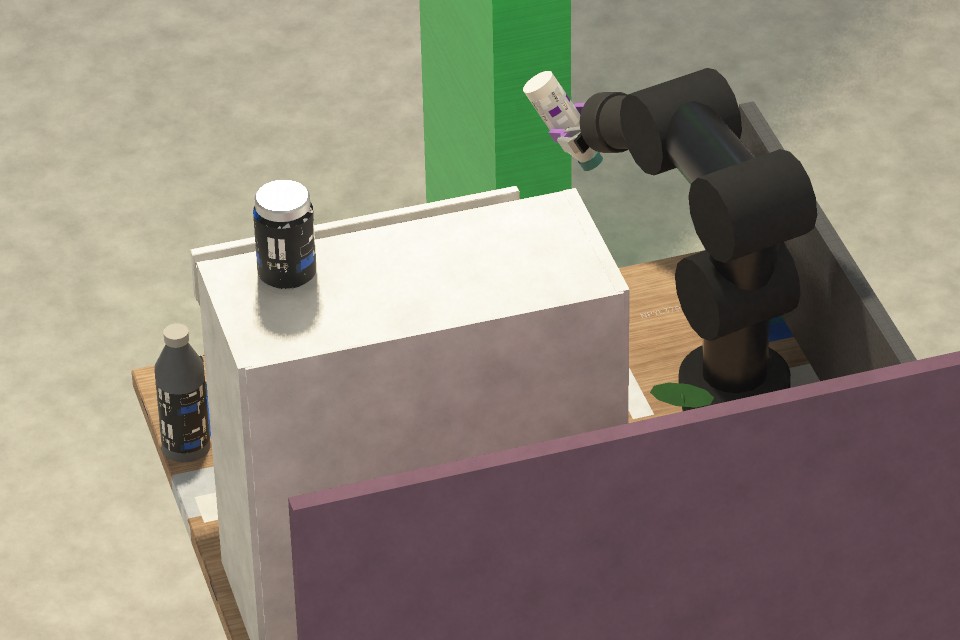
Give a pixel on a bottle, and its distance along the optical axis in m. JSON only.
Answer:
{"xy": [181, 398], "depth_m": 4.541}

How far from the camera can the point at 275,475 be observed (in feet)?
13.587

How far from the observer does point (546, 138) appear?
563.2 centimetres

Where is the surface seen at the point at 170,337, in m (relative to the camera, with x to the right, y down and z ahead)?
(-0.369, 0.021, 4.505)

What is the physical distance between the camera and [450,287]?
414.0 centimetres

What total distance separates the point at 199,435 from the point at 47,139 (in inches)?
76.68

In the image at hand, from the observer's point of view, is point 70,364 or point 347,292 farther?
point 70,364

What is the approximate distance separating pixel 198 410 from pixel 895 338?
0.843 m

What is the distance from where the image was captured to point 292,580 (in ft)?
13.926

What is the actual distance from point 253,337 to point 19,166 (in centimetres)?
238.1

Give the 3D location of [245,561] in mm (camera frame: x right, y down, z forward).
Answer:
(-265, 273, 4272)

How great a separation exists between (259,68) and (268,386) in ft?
8.490

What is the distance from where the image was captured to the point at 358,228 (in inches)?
173.60

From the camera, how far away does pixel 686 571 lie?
391.8 centimetres

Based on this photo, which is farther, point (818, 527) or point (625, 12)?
point (625, 12)

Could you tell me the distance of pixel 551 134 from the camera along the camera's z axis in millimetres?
4870

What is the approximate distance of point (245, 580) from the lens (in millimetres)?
4302

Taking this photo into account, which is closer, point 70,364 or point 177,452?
point 177,452
